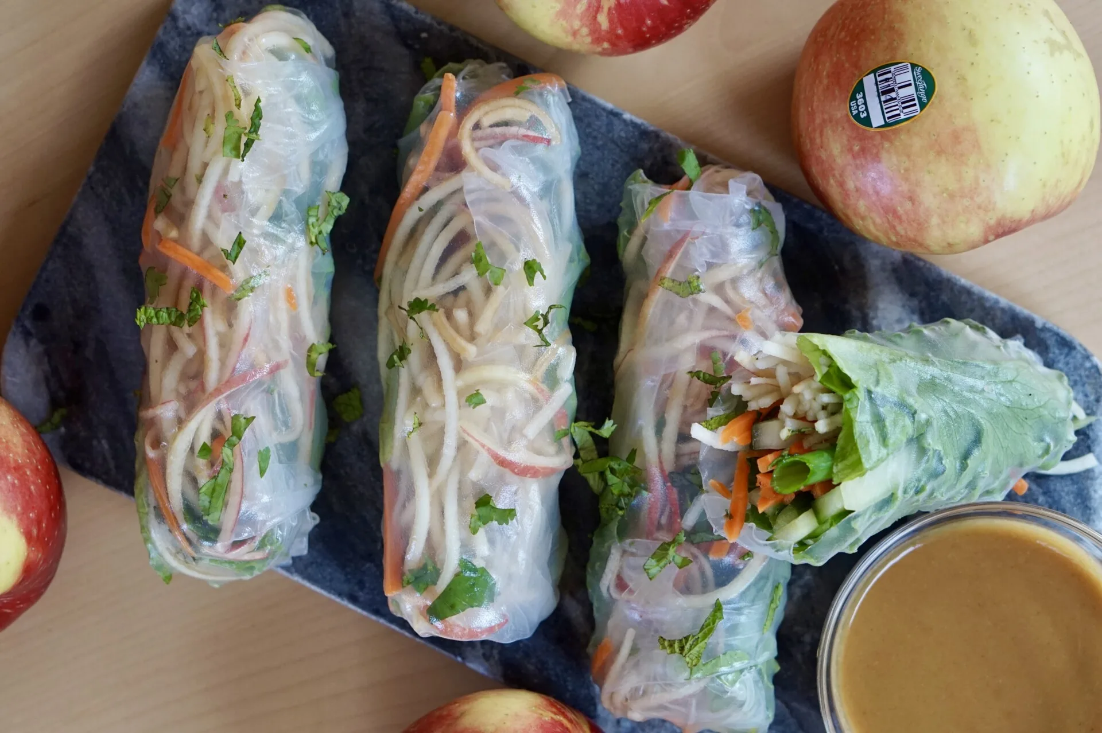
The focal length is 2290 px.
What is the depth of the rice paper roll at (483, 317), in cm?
60.5
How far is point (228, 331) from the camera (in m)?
0.584
